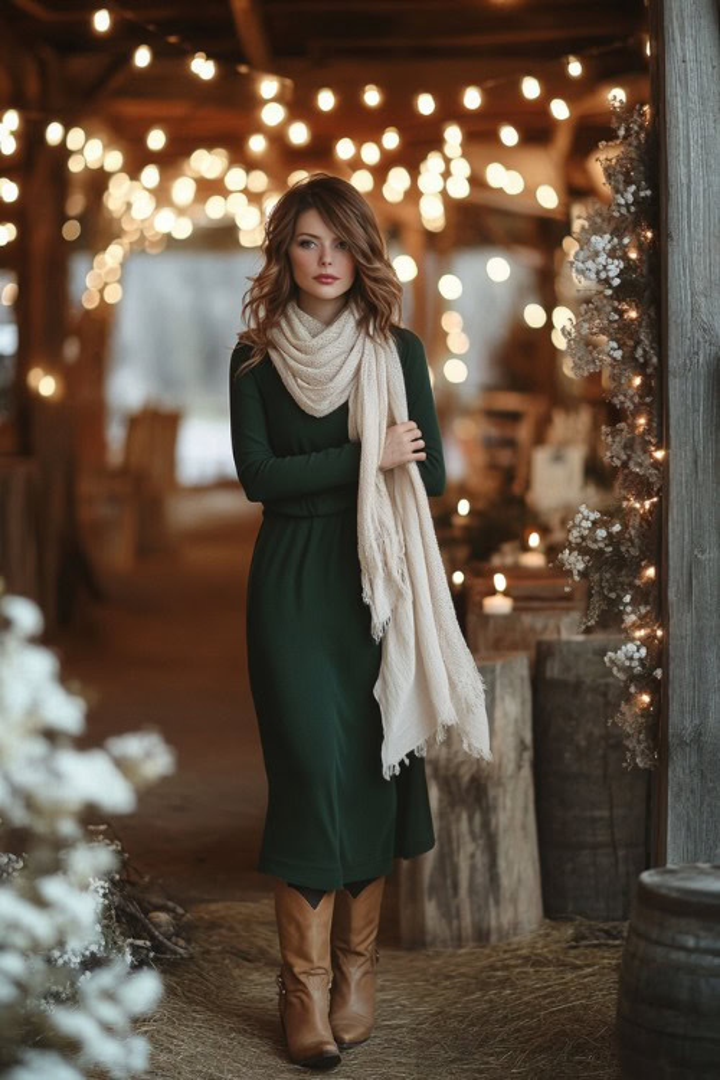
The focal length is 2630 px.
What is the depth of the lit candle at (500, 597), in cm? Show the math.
Opposite edges: (497, 572), (497, 615)
Physical span ≈ 12.3 cm
Span in pixels = 615 − 572 = 43 px
Depth = focal length × physical span / span in pixels = 2630 × 12.3 / 43 = 752.3 cm
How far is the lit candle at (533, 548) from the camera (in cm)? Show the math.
Opposite edges: (532, 531), (532, 568)
Physical span ≈ 12.5 cm
Span in pixels = 568 − 531 = 37 px
Depth = focal length × physical span / span in pixels = 2630 × 12.5 / 37 = 888.5 cm
